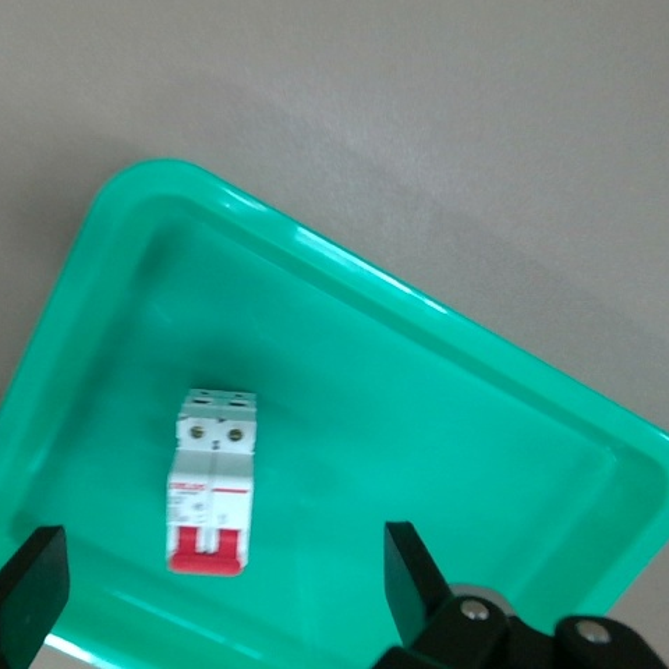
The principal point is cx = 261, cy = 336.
Please provide the x, y, z coordinates, in cm, of the breaker in a frame centered at the closed fingertips of the gripper and aligned with the camera (x right, y down, z forward).
Answer: (-1.0, 0.3, 6.9)
